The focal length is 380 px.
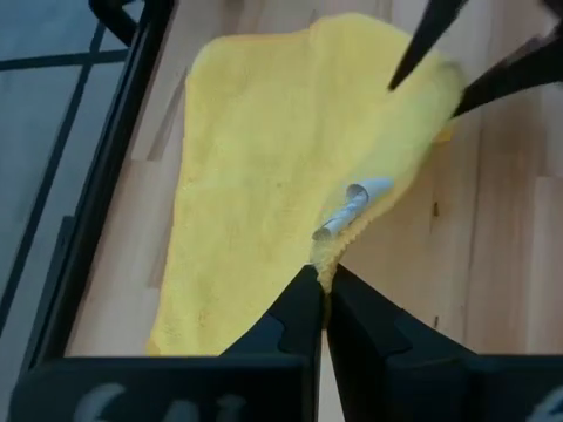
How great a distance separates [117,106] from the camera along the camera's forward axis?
15.40 inches

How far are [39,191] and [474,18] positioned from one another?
1917mm

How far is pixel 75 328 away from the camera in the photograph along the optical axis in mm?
351

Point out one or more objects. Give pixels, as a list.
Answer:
- small white tag (354,203)

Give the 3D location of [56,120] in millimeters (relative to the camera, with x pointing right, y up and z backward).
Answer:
(-1087, 440, -1836)

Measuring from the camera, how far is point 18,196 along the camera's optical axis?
1.79m

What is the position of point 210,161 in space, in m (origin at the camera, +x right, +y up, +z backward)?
(-0.061, 0.043, -0.327)

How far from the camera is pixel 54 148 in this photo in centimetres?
178.5

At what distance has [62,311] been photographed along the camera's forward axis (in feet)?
1.13

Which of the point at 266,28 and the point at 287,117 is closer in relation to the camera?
the point at 287,117

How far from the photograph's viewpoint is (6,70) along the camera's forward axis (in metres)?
2.15

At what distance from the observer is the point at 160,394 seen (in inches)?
1.40

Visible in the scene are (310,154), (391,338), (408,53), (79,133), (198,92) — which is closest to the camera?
(391,338)

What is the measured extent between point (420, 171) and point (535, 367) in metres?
0.25

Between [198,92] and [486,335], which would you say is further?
[198,92]

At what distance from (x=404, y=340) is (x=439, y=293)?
0.20 metres

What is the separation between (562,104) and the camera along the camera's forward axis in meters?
0.25

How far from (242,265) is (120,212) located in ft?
0.51
